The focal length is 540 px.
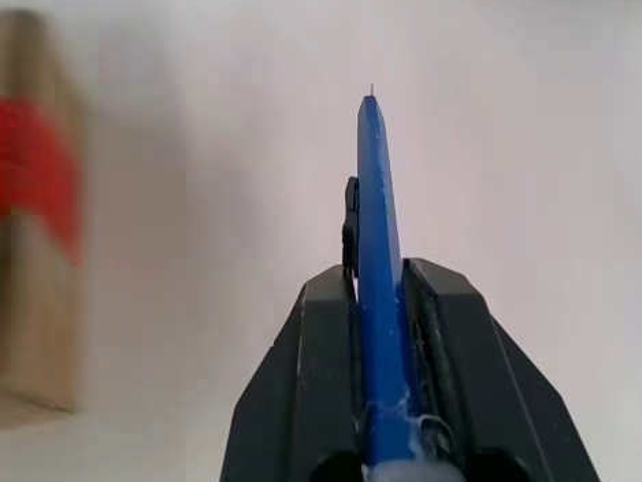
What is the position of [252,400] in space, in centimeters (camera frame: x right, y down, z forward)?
(-0.8, 1.9, 6.4)

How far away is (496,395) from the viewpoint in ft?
0.199

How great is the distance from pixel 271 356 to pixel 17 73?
175 mm

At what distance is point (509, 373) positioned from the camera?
63mm

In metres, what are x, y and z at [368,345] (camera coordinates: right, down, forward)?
(0.006, 0.013, 0.069)

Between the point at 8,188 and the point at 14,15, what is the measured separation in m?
0.076

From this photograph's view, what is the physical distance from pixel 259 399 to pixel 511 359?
3.1 centimetres

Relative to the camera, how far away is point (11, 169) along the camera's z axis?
0.551 ft

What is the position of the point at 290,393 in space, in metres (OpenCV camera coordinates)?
(-0.004, 0.018, 0.063)

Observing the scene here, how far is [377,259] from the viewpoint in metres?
0.082

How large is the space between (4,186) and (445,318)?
148 mm

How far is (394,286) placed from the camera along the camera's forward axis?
0.078 meters

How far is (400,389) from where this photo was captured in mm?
64

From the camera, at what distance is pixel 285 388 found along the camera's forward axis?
0.064 meters

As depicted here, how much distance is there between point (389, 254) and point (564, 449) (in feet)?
0.121

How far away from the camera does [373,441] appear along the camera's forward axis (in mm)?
60

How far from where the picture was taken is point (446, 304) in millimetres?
71
